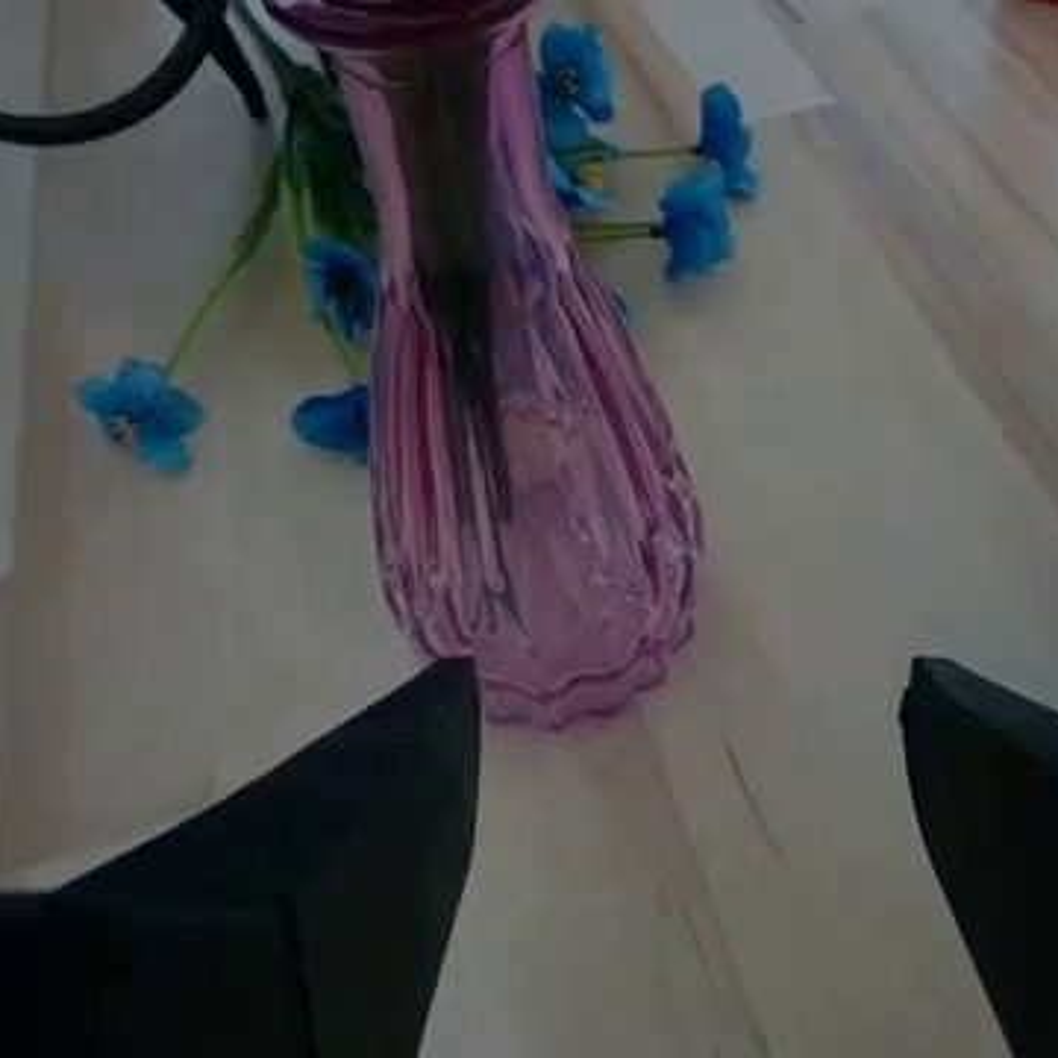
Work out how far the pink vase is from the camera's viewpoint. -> Approximately 16.0 centimetres.
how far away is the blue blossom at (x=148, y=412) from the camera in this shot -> Looks like 26.1 centimetres.
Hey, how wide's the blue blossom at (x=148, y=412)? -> About 2.2 centimetres.
